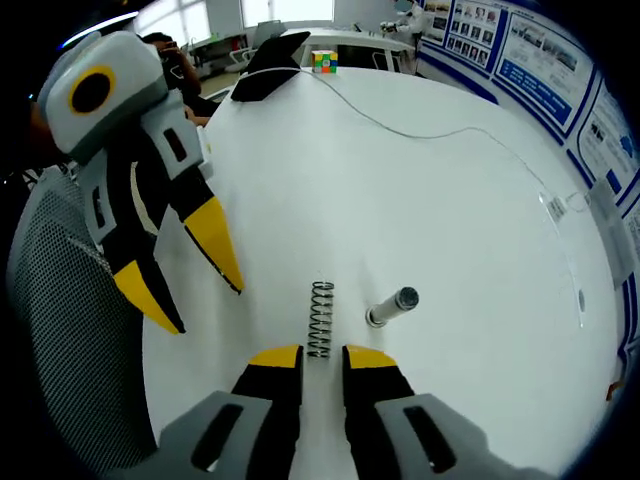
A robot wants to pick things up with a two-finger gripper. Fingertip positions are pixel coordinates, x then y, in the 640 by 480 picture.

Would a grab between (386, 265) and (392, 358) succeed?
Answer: Yes

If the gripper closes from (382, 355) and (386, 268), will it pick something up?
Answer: Yes

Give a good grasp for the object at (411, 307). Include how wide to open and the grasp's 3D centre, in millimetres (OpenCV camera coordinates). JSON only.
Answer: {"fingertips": [[375, 285], [403, 333]], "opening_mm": 34, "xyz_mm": [39, 37, 116]}

